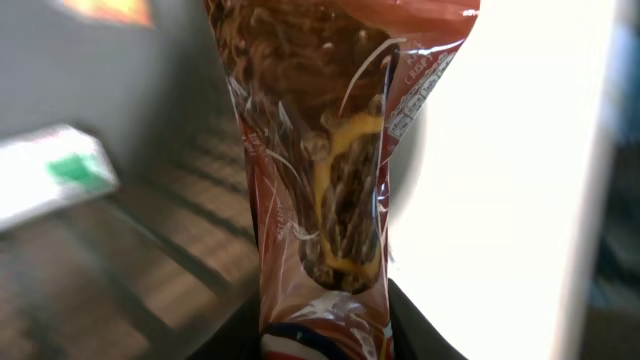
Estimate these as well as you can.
What distance is pixel (189, 71) from the camera at in metres? Return JSON. -> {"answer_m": 0.346}
What distance is pixel (75, 78) from the camera at in metres? Return JSON. -> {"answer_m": 0.279}
What distance is pixel (202, 127) from the camera at in metres? Return JSON. -> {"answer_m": 0.364}
What distance is pixel (156, 180) from the camera at in metres? Return JSON. -> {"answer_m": 0.328}
What distance is pixel (552, 14) from the camera at in metres? Return JSON. -> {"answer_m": 0.364}
What distance is pixel (79, 31) from the camera at in metres? Return JSON. -> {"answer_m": 0.276}
So how far away from us is pixel (191, 16) in this picture in metres? Return JSON. -> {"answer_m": 0.337}
What's the 3D distance pixel (189, 71) to pixel (75, 78) in metres? Return JSON. -> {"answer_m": 0.102}
